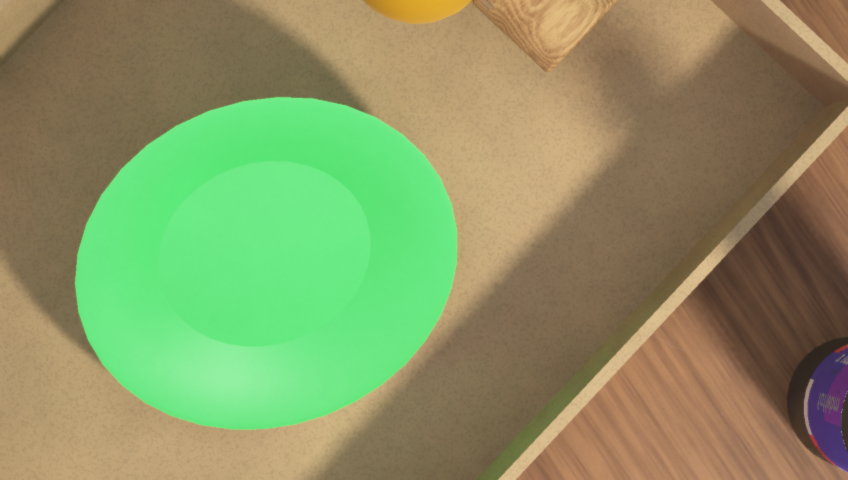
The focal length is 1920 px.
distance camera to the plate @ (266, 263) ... 33 in
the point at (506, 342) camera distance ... 35 in
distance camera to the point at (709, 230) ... 35 in
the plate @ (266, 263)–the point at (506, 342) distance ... 5 in
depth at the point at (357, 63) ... 35 in
